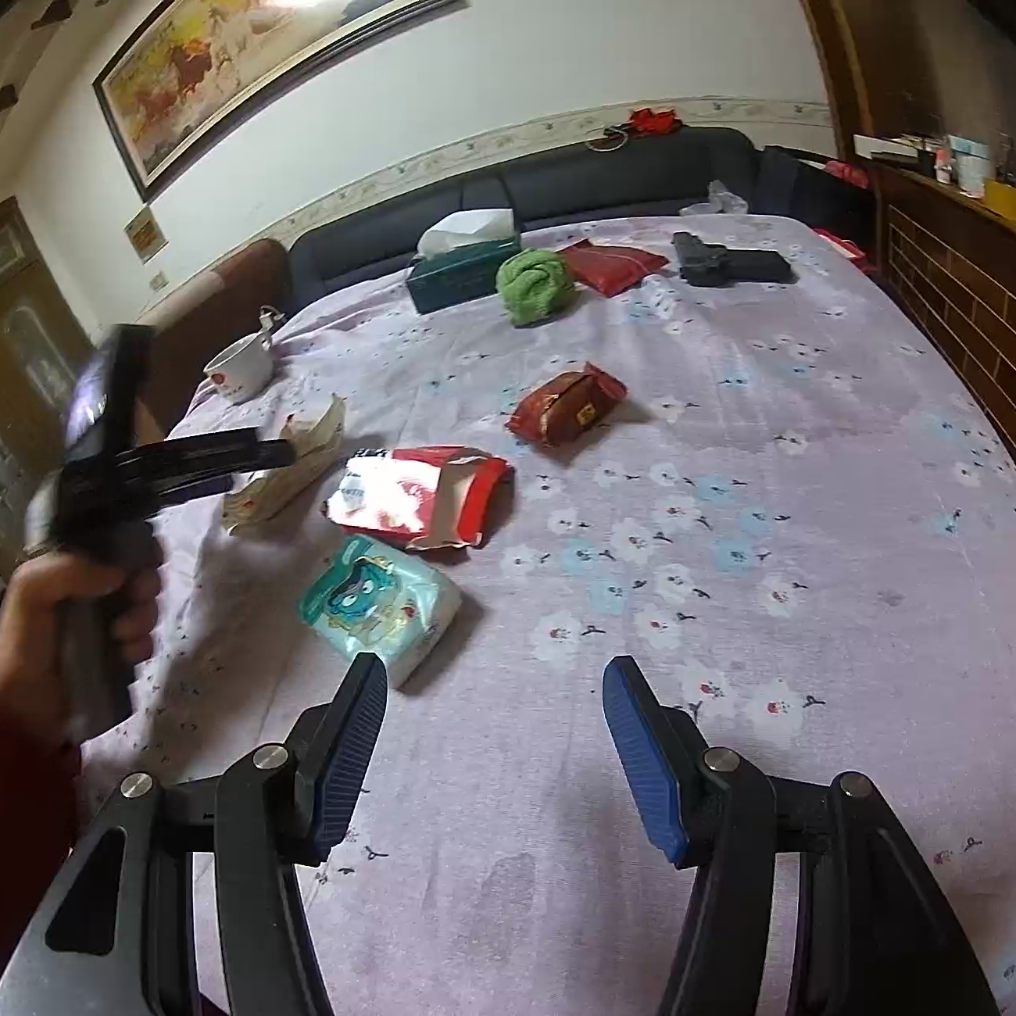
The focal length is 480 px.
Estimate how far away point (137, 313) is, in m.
2.177
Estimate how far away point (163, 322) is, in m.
1.294
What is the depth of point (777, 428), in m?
0.234
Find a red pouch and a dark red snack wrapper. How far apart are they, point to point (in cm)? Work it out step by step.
Red pouch: at (612, 270), depth ≈ 42.2 cm
Dark red snack wrapper: at (564, 407), depth ≈ 26.3 cm
Offset across the image ≈ 21.5 cm
Depth offset = 42.2 − 26.3 = 15.9 cm
Total distance = √(offset across the image² + depth offset²) = √(21.5² + 15.9²) = 26.7 cm
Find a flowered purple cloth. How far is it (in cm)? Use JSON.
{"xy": [816, 548], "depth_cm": 18.0}
